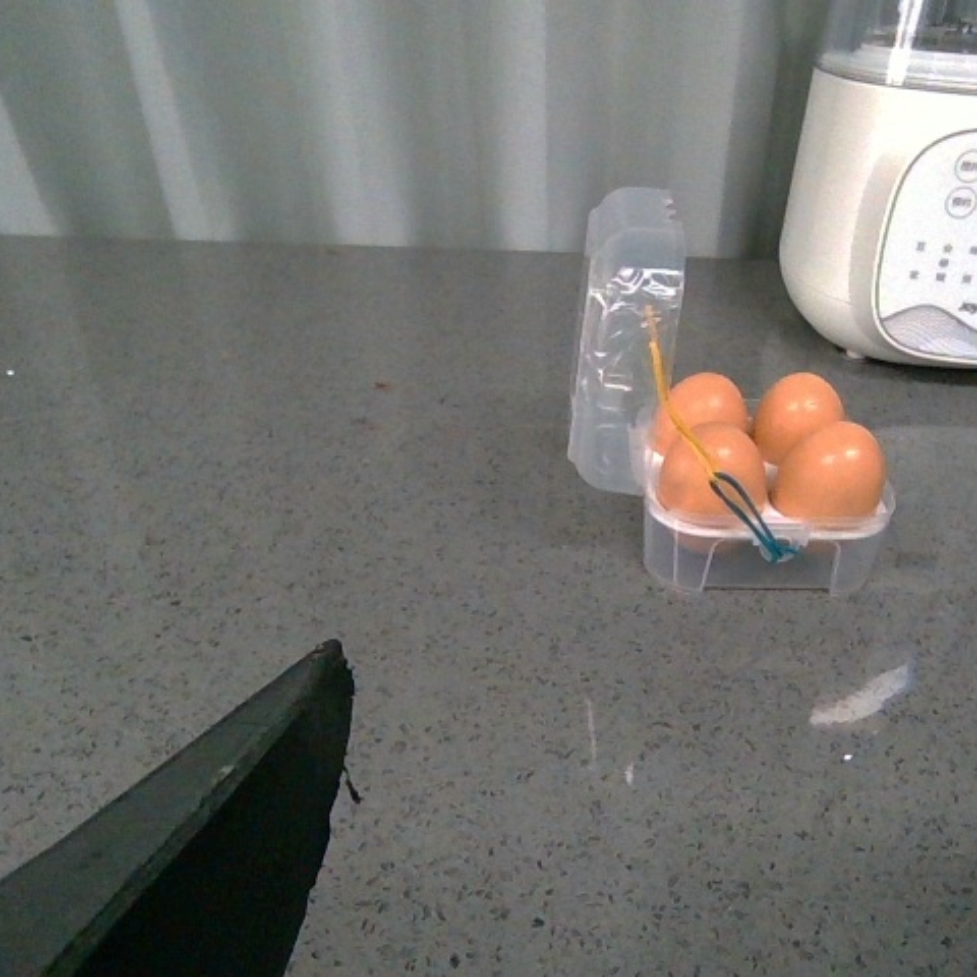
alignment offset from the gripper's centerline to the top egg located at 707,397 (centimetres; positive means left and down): (-3.3, 6.3)
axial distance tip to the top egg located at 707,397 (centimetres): 23.9
